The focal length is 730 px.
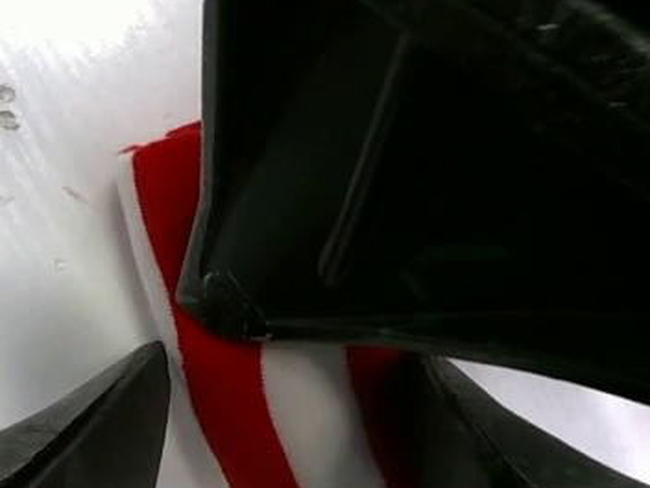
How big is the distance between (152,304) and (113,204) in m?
0.023

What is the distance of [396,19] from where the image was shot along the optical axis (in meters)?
0.065

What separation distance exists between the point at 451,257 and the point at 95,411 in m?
0.056

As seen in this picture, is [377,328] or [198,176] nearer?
[377,328]

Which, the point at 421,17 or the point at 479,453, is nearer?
the point at 421,17

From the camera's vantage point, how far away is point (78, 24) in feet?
0.486

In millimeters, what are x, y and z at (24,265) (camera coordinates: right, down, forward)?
(-61, 4, 145)

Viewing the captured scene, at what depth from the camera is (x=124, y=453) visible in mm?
112

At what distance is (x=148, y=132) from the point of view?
154 mm

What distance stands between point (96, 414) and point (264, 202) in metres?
0.039

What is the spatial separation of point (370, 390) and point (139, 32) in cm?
8.8

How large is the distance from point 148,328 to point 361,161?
0.283 feet

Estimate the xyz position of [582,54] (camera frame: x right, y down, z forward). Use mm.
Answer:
(20, -15, 57)

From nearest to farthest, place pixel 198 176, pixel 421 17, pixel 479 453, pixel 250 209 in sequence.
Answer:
pixel 421 17 < pixel 479 453 < pixel 250 209 < pixel 198 176

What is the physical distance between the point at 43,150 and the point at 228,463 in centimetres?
7.2

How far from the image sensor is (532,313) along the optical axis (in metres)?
0.084

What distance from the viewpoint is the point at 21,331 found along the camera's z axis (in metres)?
0.145

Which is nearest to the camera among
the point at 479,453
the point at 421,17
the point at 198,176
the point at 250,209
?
the point at 421,17

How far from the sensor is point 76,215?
14.9 centimetres

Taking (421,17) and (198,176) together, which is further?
(198,176)

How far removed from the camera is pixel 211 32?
0.082 metres

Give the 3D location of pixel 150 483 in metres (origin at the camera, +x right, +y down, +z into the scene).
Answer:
(-0.032, 0.043, 0.129)

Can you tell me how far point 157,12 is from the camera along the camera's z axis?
0.154 m
